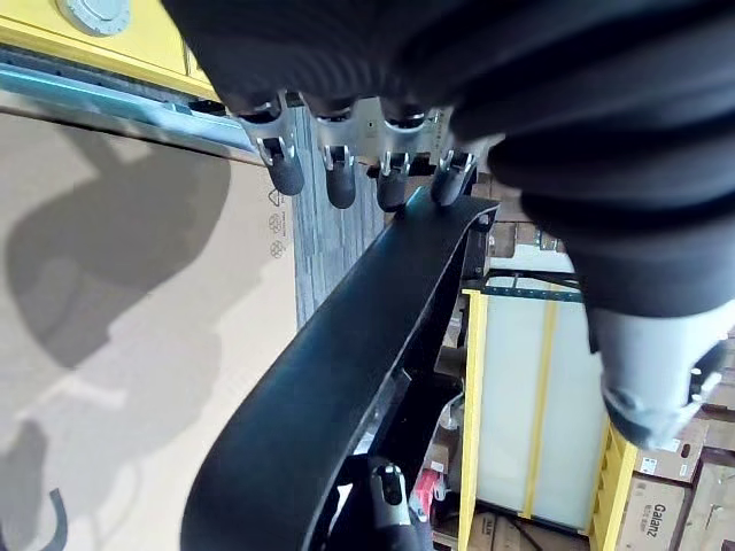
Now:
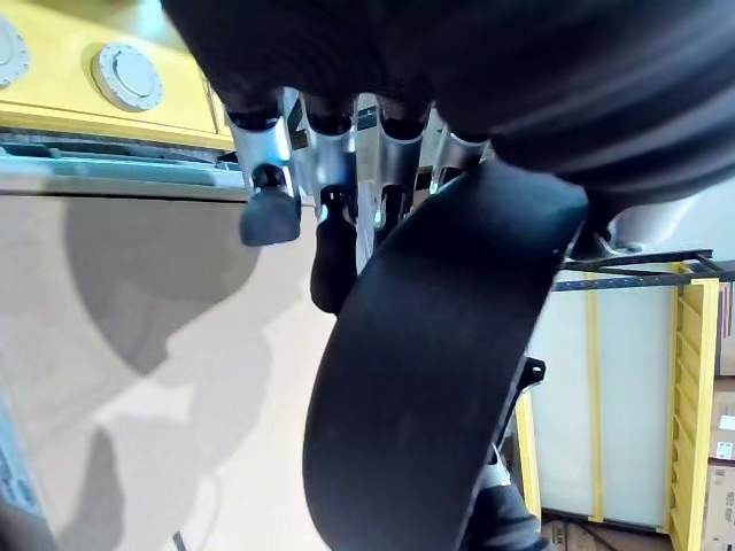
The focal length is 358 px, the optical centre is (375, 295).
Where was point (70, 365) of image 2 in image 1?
out of view
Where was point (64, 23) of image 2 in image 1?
out of view
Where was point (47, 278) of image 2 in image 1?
out of view
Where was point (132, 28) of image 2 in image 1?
out of view
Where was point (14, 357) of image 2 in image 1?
out of view
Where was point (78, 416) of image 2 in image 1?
out of view
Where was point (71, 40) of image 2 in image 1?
out of view
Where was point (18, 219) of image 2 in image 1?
out of view
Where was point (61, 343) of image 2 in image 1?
out of view
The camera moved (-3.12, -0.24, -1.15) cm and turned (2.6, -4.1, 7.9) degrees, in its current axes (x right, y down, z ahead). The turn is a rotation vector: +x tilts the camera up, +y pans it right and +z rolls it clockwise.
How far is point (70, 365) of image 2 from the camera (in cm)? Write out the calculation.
Match in image 1: out of view, so can't triangulate
Depth ≈ 20.7 cm
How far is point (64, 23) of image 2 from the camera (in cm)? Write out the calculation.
Match in image 1: out of view, so can't triangulate
Depth ≈ 46.1 cm
